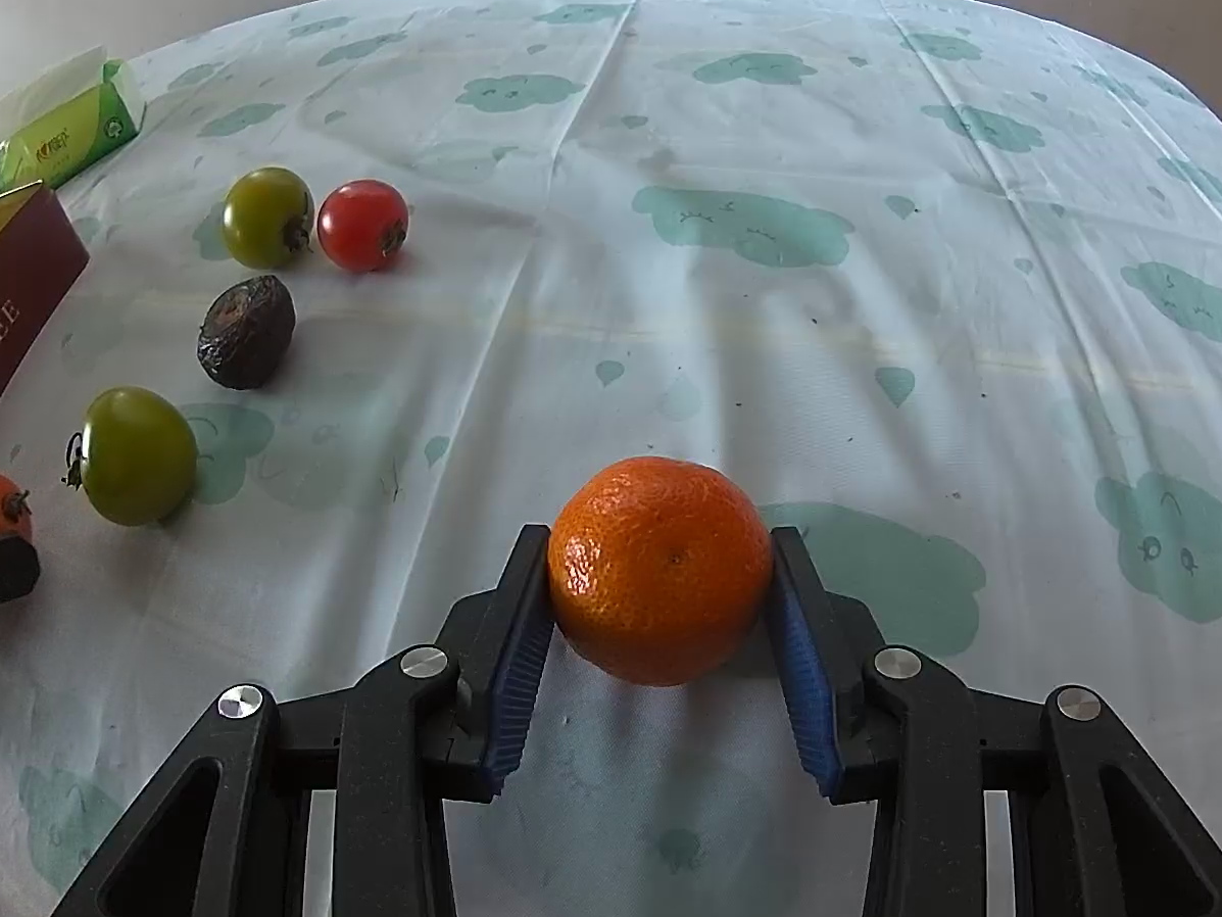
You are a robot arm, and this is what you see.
### Depth estimate for the orange mandarin, please. In metres, please.
Roughly 0.095 meters from the viewpoint.

### What gripper opening do I need for the orange mandarin (metres)?
I'd estimate 0.037 meters.

